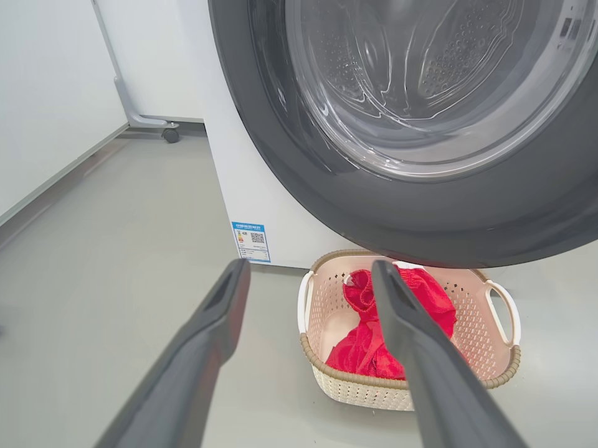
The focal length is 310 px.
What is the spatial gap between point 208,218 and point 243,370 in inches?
16.82

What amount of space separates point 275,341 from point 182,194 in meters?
0.56

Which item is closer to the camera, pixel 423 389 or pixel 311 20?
pixel 423 389

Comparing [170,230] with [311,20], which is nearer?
[311,20]

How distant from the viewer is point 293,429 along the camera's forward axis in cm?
42.9

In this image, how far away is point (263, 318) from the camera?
0.57 metres

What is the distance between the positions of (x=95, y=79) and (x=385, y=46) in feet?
2.83

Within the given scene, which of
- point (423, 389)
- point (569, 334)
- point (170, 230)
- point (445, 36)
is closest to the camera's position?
point (423, 389)

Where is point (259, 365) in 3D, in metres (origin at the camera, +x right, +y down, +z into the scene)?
(-0.063, 0.233, 0.503)

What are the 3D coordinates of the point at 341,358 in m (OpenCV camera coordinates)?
(0.065, 0.202, 0.455)

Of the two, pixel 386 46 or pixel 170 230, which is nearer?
pixel 386 46

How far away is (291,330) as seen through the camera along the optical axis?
54.9 centimetres

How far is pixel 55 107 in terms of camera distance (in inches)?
31.09

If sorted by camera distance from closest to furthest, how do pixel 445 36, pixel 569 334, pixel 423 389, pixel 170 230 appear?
pixel 423 389 → pixel 445 36 → pixel 569 334 → pixel 170 230

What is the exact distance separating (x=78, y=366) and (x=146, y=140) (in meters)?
0.88

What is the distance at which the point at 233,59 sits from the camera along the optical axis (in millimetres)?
369

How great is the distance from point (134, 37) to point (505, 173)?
0.97 meters

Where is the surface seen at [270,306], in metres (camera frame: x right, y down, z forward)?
(-0.054, 0.160, 0.591)

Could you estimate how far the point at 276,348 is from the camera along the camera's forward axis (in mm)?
524

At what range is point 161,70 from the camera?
34.95 inches

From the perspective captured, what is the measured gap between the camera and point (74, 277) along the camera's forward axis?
684 millimetres

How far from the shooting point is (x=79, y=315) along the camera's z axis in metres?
0.61

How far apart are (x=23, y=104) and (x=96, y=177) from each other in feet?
1.06
